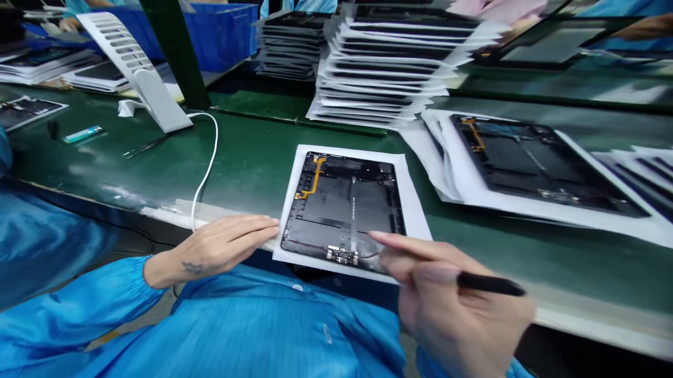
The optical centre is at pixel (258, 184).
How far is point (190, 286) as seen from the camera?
0.344m

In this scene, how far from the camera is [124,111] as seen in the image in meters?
0.423

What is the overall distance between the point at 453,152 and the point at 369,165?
0.391 feet

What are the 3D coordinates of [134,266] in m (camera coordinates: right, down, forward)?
(-0.149, 0.131, 0.201)

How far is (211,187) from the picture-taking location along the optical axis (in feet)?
0.934

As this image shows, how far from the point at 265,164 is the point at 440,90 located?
0.333m

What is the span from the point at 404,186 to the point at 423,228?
0.089m

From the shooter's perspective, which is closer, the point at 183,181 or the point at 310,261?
the point at 310,261

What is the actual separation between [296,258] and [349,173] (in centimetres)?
20.4

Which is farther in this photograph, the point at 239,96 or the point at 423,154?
the point at 239,96

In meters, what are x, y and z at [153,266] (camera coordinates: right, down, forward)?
(-0.127, 0.130, 0.201)

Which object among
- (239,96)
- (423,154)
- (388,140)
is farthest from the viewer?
(239,96)

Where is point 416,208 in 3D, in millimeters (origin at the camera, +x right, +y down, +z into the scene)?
(234, 46, 246)

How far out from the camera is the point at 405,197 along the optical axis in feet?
0.847

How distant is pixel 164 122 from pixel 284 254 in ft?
1.280

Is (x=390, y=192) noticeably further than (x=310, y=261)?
Yes

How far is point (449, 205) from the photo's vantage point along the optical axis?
0.255 metres

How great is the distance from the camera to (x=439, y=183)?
0.256 meters

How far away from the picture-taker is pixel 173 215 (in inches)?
9.87

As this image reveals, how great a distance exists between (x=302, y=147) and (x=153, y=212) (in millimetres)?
305

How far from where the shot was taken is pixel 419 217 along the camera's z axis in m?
0.238

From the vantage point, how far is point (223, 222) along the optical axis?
0.682ft

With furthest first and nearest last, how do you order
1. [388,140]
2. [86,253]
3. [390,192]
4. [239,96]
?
[86,253] → [239,96] → [388,140] → [390,192]
